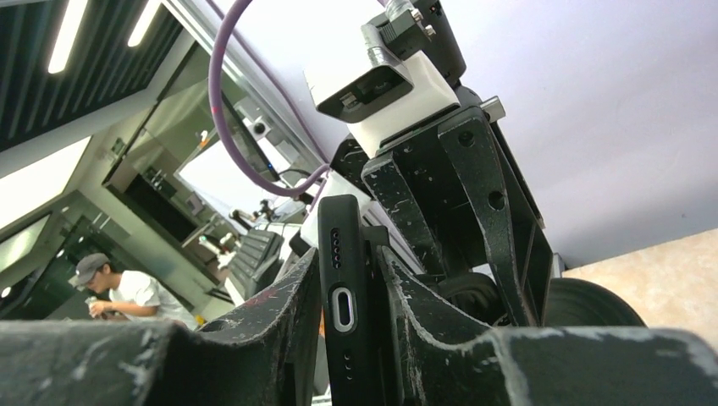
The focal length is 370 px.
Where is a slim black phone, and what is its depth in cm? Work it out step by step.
Pixel: (350, 334)
Edges: (323, 303), (370, 299)
Size in pixels = √((370 − 323)² + (303 − 299)²) = 47 px
True size ≈ 1.4 cm
Depth = focal length × true size ÷ size in pixels = 370 × 1.4 ÷ 47 = 11.0 cm
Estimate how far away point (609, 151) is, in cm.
60.1
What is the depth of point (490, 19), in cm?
54.4
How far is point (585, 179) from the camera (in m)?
0.641
